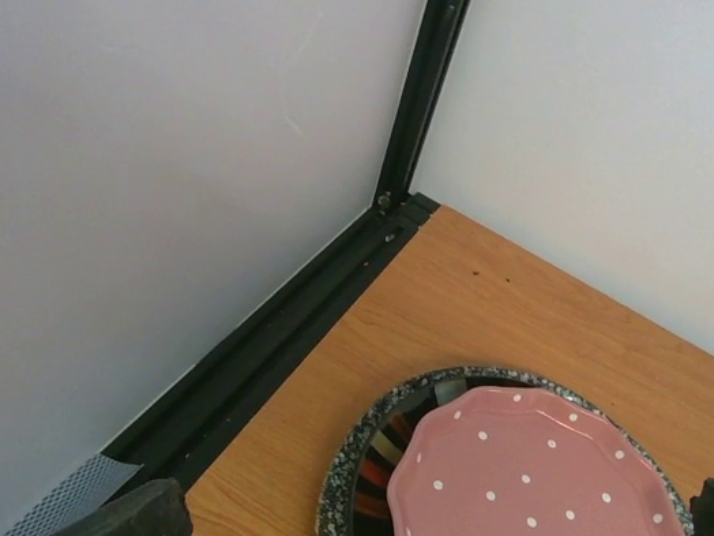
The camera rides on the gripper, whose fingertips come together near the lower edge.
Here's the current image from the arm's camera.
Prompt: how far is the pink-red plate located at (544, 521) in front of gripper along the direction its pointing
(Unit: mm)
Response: 182 mm

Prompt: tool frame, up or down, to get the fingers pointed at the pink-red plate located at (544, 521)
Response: down

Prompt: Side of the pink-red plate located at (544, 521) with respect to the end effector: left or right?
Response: right

